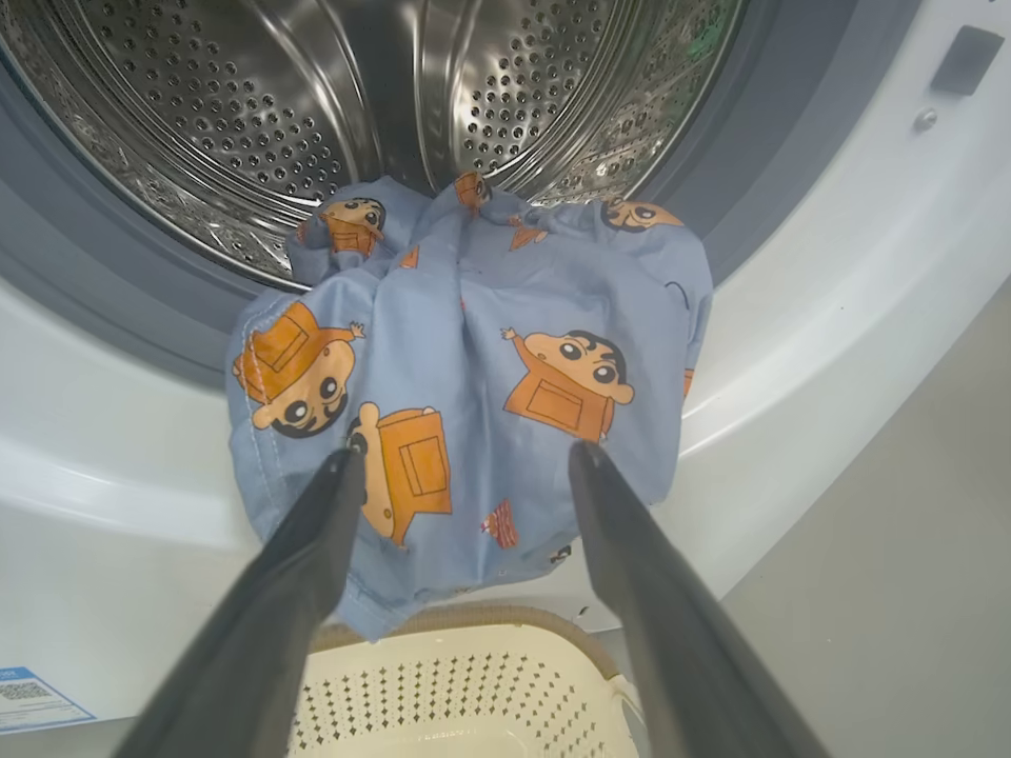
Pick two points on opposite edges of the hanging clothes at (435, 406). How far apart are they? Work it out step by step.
True size ≈ 16.6 cm
Endpoints: (228, 367), (678, 453)
Apparent size = √((678 − 228)² + (453 − 367)²) = 458 px
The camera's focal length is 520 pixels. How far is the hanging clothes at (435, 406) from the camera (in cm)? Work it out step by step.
Depth = focal length × true size / apparent size = 520 × 16.6 / 458 = 18.8 cm
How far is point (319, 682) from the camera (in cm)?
32.4
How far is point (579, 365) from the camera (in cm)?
20.0
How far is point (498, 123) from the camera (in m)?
0.524
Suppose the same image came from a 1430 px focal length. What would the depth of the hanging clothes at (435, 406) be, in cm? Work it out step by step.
Depth = focal length × true size / apparent size = 1430 × 16.6 / 458 = 51.8 cm
